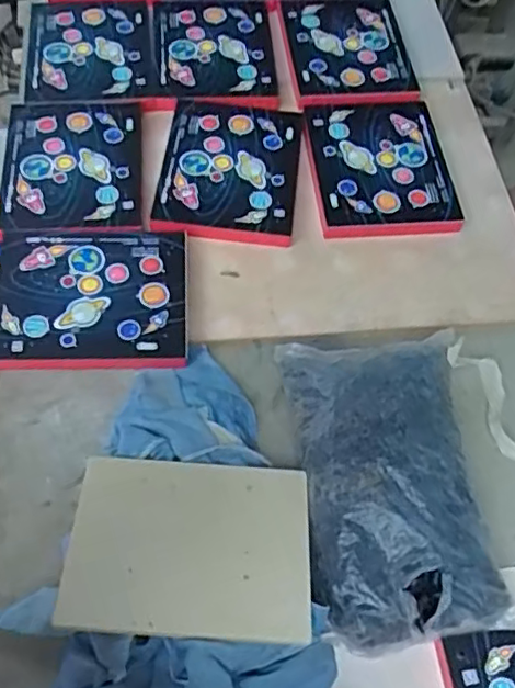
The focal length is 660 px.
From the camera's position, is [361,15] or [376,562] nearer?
[376,562]

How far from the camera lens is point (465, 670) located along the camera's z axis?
0.562 metres

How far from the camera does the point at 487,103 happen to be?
184.8 centimetres

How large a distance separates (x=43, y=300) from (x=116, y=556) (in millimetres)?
301

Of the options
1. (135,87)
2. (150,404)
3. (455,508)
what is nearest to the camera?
(455,508)

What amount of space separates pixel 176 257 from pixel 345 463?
1.013 feet

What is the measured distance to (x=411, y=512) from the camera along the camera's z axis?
0.584m

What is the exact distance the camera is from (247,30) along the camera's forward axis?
0.954 m

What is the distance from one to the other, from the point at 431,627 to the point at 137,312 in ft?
1.363

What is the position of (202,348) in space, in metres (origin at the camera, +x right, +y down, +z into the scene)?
(-0.060, 0.005, 0.713)

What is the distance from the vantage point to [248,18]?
37.84 inches

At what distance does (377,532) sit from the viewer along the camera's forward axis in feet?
1.897

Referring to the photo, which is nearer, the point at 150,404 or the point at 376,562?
the point at 376,562

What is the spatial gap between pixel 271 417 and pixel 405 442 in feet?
0.490

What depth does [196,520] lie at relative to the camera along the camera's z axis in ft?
1.922

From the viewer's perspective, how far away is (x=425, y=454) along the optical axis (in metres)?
0.609

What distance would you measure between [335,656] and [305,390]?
24.0cm

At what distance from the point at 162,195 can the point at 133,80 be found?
8.42 inches

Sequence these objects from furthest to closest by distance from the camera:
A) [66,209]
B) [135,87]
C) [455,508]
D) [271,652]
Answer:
[135,87] > [66,209] > [455,508] > [271,652]

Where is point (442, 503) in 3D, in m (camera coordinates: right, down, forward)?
(0.164, 0.142, 0.595)

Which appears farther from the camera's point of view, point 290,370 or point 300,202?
point 300,202

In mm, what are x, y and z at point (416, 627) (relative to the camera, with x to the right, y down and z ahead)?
(135, 239, 562)

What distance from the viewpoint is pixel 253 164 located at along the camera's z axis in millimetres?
819
